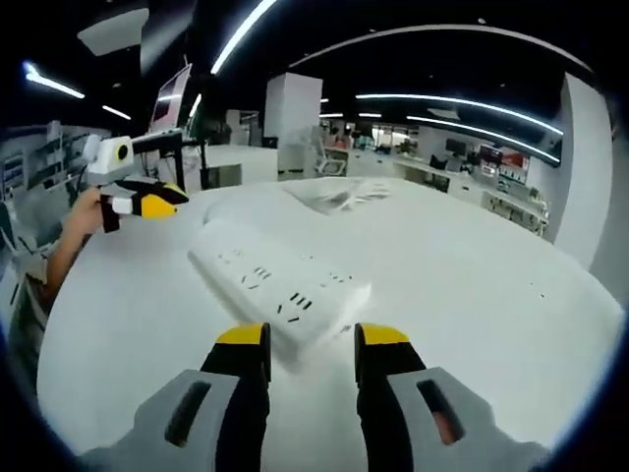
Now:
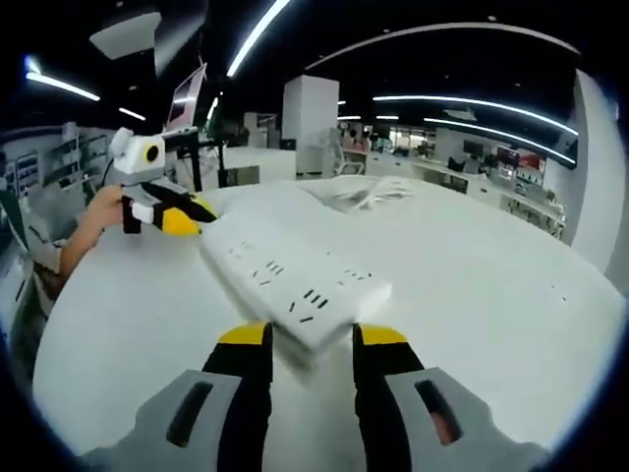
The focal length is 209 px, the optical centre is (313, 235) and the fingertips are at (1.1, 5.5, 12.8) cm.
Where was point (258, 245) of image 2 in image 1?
[246, 251]
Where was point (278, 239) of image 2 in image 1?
[264, 246]
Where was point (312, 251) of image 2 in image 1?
[295, 255]
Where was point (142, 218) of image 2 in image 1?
[121, 211]
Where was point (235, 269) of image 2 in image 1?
[224, 274]
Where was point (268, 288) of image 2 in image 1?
[257, 292]
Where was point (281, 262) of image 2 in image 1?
[268, 267]
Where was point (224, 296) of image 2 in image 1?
[214, 299]
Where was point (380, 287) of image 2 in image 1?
[361, 288]
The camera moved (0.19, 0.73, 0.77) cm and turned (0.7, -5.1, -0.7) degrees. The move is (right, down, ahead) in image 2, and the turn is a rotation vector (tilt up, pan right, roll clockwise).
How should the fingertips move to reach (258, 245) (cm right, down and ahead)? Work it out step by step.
Same point in image 1: (246, 251)
Lens distortion: small
With the camera's turn undone = (246, 251) rotated by (-0.7, 5.1, 0.7) degrees = (266, 252)
Shift in x = 266 - 258 = 8 px, too small to triangulate
Depth ~ 18.4 cm
Right of the camera = (x - centre x) * depth / focal length = (258 - 313) * 18.4 / 209 = -4.8 cm
Down from the camera = (y - centre y) * depth / focal length = (245 - 235) * 18.4 / 209 = 0.9 cm
Offset = (right, down, depth) - fingertips = (-4.8, 0.9, 18.4) - (1.1, 5.5, 12.8) = (-5.9, -4.6, 5.6) cm
Would closing now pinch that exact spot? no
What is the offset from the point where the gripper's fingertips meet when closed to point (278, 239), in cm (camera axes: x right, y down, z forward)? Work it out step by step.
Same point in image 1: (264, 246)
Lens distortion: small
With the camera's turn undone = (264, 246) rotated by (-0.7, 5.1, 0.7) degrees = (283, 248)
Shift in y = 248 - 239 = 9 px, too small to triangulate
Depth ~ 18.9 cm
Right of the camera = (x - centre x) * depth / focal length = (278 - 313) * 18.9 / 209 = -3.2 cm
Down from the camera = (y - centre y) * depth / focal length = (239 - 235) * 18.9 / 209 = 0.4 cm
Offset = (right, down, depth) - fingertips = (-3.2, 0.4, 18.9) - (1.1, 5.5, 12.8) = (-4.3, -5.1, 6.1) cm
Would closing now pinch that exact spot? no
